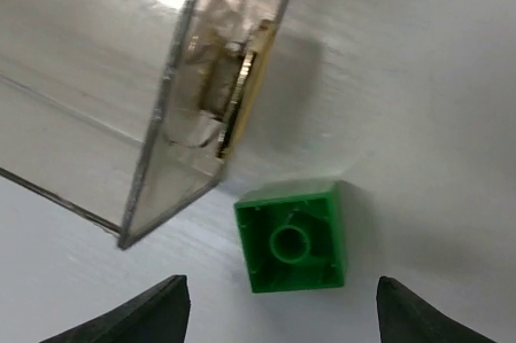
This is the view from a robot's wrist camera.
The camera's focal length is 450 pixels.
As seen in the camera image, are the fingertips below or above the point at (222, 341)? above
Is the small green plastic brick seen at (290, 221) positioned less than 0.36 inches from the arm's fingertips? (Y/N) N
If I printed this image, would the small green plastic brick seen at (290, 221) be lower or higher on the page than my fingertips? higher
